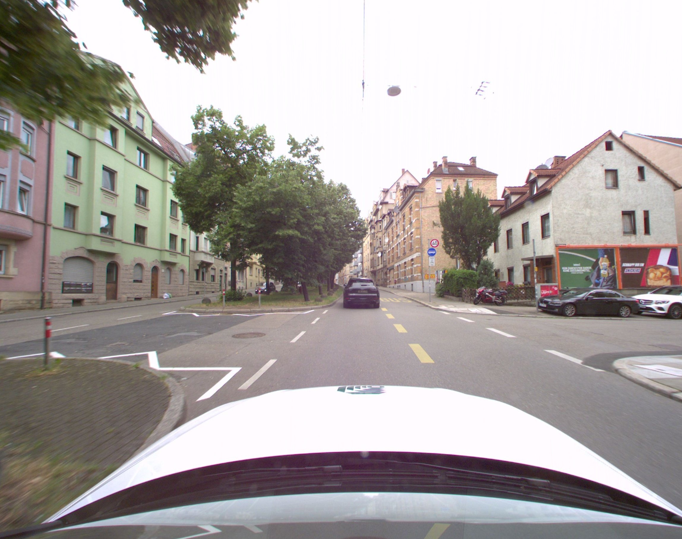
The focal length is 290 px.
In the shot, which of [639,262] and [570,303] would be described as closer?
[570,303]

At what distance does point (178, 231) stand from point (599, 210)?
3527 cm

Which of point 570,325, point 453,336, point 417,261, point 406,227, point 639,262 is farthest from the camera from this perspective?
point 406,227

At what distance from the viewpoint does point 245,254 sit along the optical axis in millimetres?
16040

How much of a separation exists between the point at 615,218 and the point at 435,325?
17311mm

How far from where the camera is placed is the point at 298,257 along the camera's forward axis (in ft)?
56.3

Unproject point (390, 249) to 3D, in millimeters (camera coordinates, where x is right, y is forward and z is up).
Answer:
(8654, 49729, 3447)

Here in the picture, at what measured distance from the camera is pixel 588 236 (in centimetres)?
1744

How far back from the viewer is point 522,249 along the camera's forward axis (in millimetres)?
21122

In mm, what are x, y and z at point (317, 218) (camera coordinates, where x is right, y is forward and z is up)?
(-1305, 16670, 2867)

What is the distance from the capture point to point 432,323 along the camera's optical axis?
9659 millimetres

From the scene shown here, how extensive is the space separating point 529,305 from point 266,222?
16638mm

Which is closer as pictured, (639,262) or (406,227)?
(639,262)

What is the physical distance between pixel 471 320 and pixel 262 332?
24.9 feet

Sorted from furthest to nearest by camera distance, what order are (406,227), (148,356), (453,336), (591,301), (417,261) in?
(406,227) → (417,261) → (591,301) → (453,336) → (148,356)

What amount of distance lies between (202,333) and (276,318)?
3321mm

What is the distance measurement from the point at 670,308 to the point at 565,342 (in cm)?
1166

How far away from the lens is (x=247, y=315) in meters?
12.5

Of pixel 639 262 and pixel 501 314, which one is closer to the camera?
pixel 501 314

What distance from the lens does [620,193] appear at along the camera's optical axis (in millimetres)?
17544

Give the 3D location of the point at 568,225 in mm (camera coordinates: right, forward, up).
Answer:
(14438, 17579, 2760)

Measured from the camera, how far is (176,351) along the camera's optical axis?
6.31m

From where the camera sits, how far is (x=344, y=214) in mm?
18432
